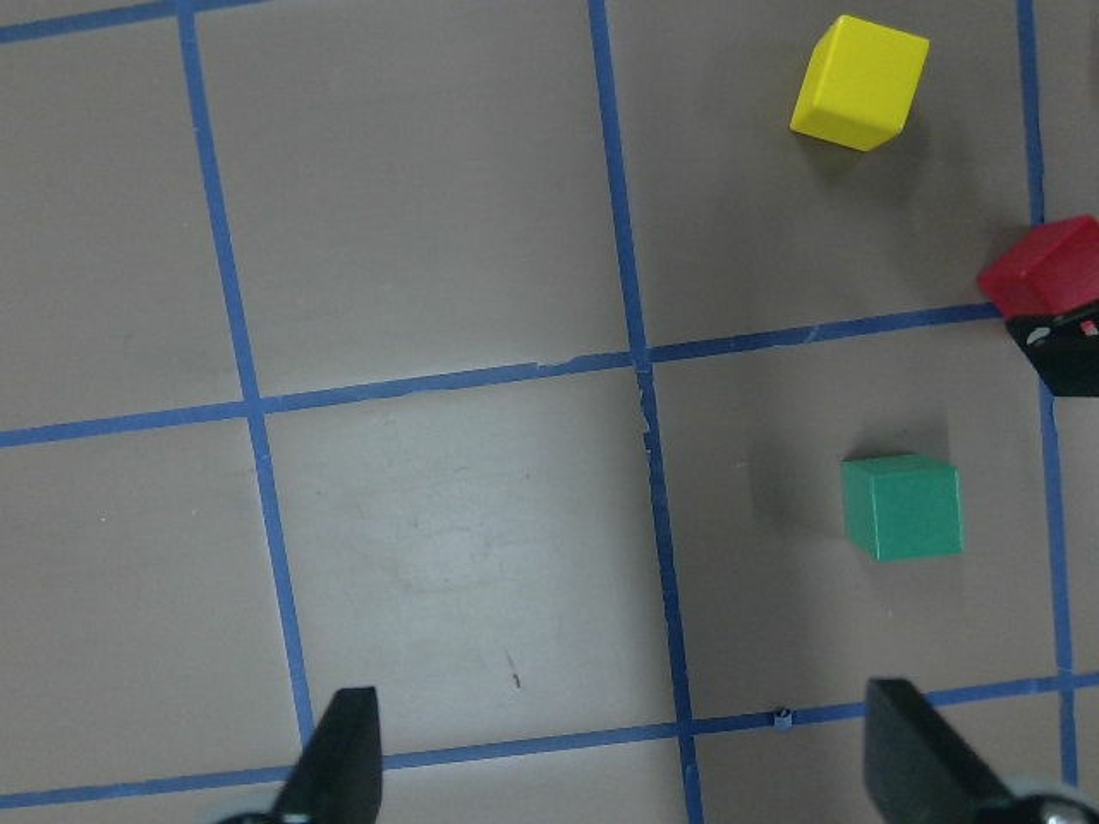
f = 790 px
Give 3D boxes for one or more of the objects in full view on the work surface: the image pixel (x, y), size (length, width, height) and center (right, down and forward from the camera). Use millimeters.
yellow cube: [861, 81]; [54, 54, 55]; [165, -177, 437] mm
green cube: [900, 507]; [53, 52, 51]; [202, 52, 464] mm

